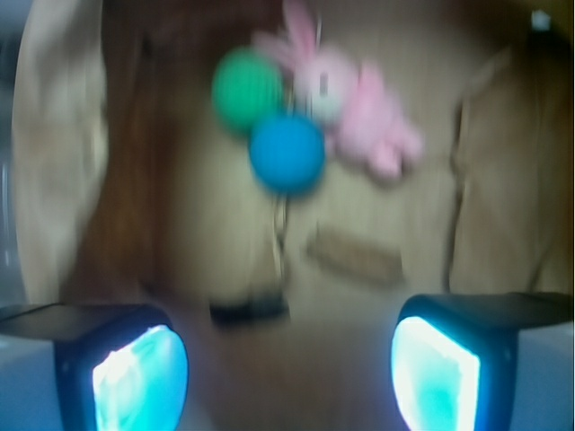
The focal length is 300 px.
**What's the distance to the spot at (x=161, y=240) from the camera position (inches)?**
~7.5 inches.

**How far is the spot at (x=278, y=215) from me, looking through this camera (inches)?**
~6.9 inches.

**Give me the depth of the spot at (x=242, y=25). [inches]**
~6.8 inches.

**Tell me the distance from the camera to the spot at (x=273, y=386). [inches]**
~7.4 inches.

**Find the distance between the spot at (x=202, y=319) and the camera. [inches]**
~7.5 inches.

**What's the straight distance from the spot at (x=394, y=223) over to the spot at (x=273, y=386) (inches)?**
~5.1 inches.

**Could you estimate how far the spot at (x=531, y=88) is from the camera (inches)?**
~6.1 inches.

